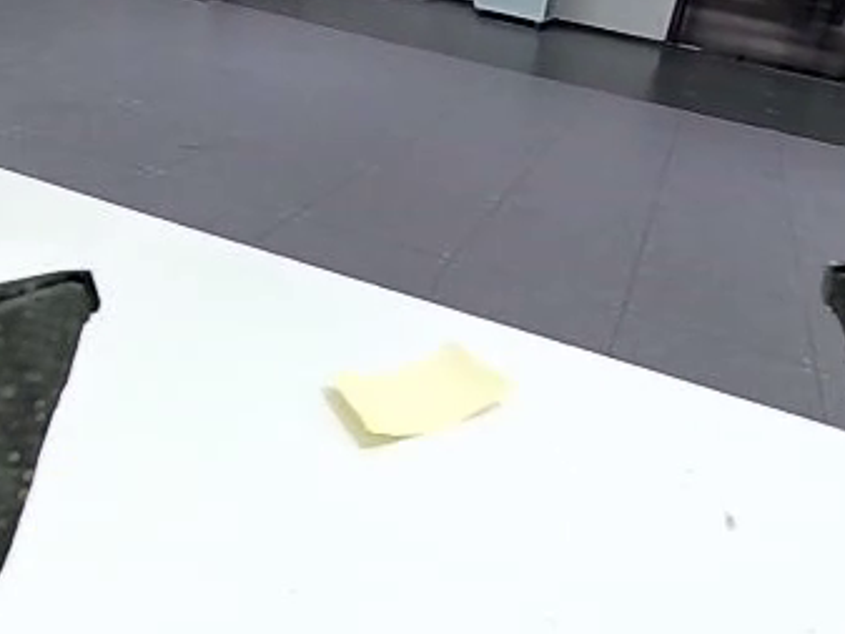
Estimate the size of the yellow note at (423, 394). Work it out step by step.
Physical size ≈ 9.3 cm
Edges: (339, 416), (500, 374)
Size in the image = √((500 - 339)² + (416 - 374)²) = 166 px
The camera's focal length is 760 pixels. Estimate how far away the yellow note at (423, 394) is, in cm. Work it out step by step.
Distance from the camera = focal length × physical size / size in the image = 760 × 9.3 / 166 = 42.6 cm
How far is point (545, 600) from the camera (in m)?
0.307
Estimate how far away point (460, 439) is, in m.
0.386
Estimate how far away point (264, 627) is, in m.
0.276
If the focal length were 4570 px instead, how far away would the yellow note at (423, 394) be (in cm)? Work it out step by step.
Distance from the camera = focal length × physical size / size in the image = 4570 × 9.3 / 166 = 256.0 cm
